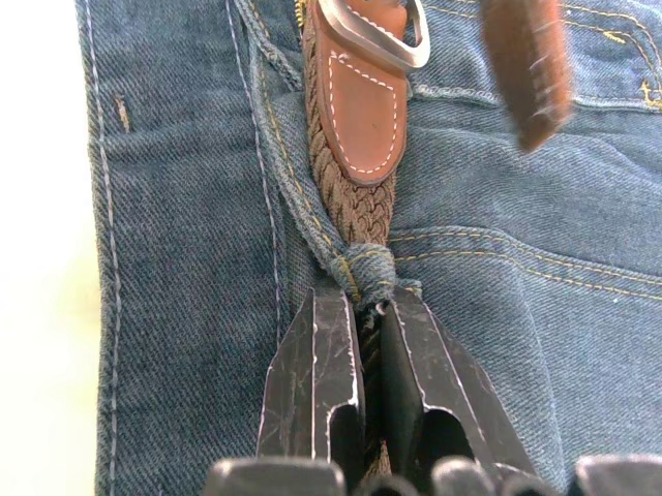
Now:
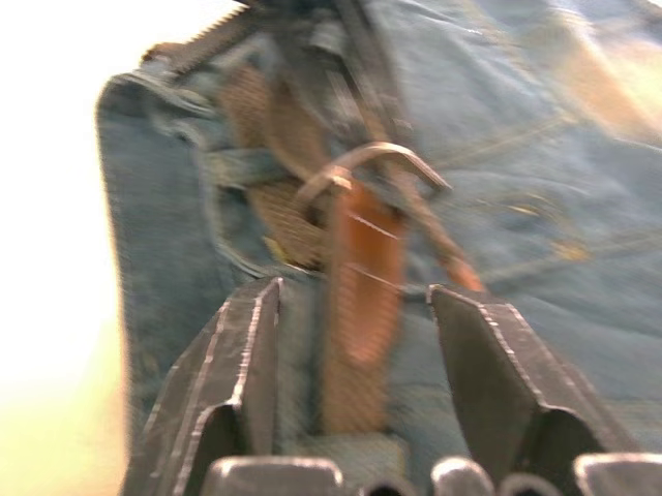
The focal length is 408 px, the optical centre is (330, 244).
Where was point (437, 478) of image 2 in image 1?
on the gripper
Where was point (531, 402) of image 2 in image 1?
on the gripper
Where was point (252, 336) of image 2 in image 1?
on the gripper
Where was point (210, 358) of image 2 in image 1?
on the gripper
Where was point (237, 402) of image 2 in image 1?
on the gripper
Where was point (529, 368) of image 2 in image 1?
on the gripper
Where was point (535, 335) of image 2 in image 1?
on the gripper
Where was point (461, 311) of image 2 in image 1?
on the gripper
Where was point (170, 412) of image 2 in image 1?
on the gripper
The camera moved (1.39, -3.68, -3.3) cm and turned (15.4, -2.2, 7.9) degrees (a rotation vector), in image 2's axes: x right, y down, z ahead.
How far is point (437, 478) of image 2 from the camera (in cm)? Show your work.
Same point in image 1: it moves with the camera, so can't triangulate
Depth by eye ≈ 5.5 cm
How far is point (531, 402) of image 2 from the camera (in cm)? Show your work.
Same point in image 1: it moves with the camera, so can't triangulate
Depth by eye ≈ 6.0 cm
